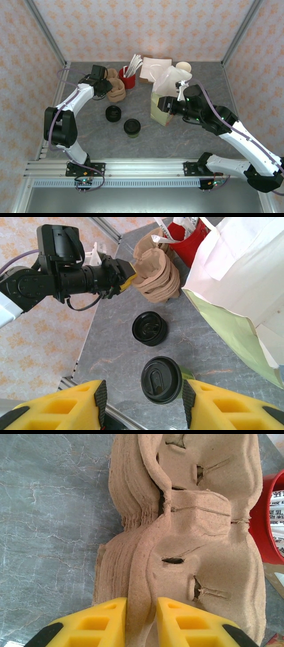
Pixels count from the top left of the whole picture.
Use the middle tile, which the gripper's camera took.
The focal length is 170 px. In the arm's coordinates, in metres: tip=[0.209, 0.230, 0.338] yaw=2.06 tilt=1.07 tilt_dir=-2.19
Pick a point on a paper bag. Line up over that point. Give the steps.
Paper bag: at (235, 292)
Spot straight below the gripper: (253, 400)
Error right in the picture ≈ 0.038 m, ignoring height (the point only appears left of the landing spot because of the viewpoint)
Error up in the picture ≈ 0.128 m
Picture right, in the arm's axes = (cos(yaw), sin(yaw)) = (cos(2.06), sin(2.06)) = (-0.470, 0.883)
Picture up, in the arm's axes = (-sin(yaw), cos(yaw)) = (-0.883, -0.470)
Move = error right × picture right + error up × picture up = 0.038 × (-0.470, 0.883) + 0.128 × (-0.883, -0.470) = (-0.131, -0.027) m
Target = tip + move = (0.209, 0.230) + (-0.131, -0.027) = (0.078, 0.203) m
Length of the move = √((-0.131)² + (-0.027)²) = 0.134 m
Lined up to begin with (within 0.02 m)? 0.134 ≥ 0.02, so no
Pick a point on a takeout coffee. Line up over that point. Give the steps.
Takeout coffee: at (161, 380)
Spot straight below the gripper: (253, 400)
Error right in the picture ≈ -0.122 m
Error up in the picture ≈ 0.034 m
Picture right, in the arm's axes = (cos(yaw), sin(yaw)) = (cos(2.06), sin(2.06)) = (-0.470, 0.883)
Picture up, in the arm's axes = (-sin(yaw), cos(yaw)) = (-0.883, -0.470)
Move = error right × picture right + error up × picture up = -0.122 × (-0.470, 0.883) + 0.034 × (-0.883, -0.470) = (0.027, -0.124) m
Target = tip + move = (0.209, 0.230) + (0.027, -0.124) = (0.236, 0.106) m
Length of the move = √(0.027² + (-0.124)²) = 0.127 m
Lined up to begin with (within 0.02 m)? 0.127 ≥ 0.02, so no
